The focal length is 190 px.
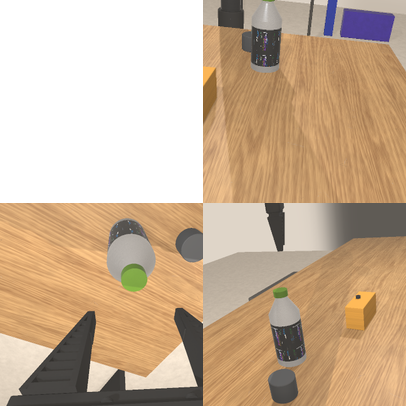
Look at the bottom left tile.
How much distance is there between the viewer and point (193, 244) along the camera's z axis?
0.307m

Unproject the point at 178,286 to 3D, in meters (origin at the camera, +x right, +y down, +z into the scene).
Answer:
(0.171, -0.040, 0.402)

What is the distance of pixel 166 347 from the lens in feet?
1.690

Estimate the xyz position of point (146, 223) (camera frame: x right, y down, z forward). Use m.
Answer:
(0.081, -0.147, 0.333)

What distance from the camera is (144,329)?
0.480 metres

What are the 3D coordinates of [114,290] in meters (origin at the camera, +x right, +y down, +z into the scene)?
(0.029, -0.032, 0.419)

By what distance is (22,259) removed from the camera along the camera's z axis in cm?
39.3

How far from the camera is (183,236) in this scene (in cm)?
31.9

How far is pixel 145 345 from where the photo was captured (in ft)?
1.690

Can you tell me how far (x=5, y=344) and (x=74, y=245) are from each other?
1.631 m

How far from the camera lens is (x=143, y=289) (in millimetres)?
412

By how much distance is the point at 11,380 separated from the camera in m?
2.043

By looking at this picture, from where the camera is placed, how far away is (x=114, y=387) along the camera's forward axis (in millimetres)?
1785
